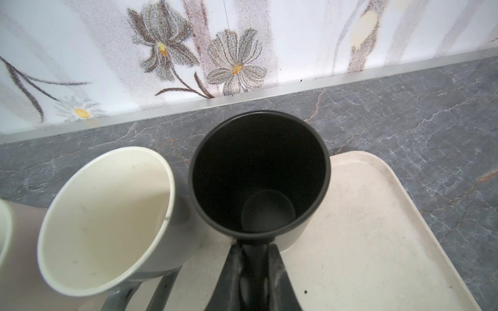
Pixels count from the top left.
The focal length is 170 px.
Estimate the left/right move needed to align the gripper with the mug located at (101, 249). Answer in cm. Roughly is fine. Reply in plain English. The lateral offset of the mug located at (101, 249) from the gripper fingertips is 11 centimetres left.
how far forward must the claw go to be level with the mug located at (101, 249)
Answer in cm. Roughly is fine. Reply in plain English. Ignoring sideways offset, the mug located at (101, 249) is ahead of the fingertips along the gripper's pointing direction by 2 centimetres.
